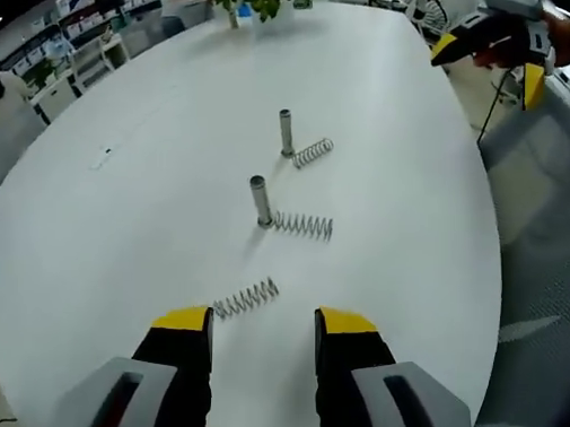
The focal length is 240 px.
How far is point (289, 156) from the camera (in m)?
0.275
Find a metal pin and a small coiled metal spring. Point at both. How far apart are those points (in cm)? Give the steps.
Metal pin: pixel (265, 220), depth ≈ 21.6 cm
Small coiled metal spring: pixel (300, 224), depth ≈ 21.8 cm
Offset across the image ≈ 3.2 cm
Depth offset = 21.8 - 21.6 = 0.2 cm
Total distance = √(offset across the image² + depth offset²) = √(3.2² + 0.2²) = 3.2 cm
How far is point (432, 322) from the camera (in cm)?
14.3
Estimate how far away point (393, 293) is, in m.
0.167
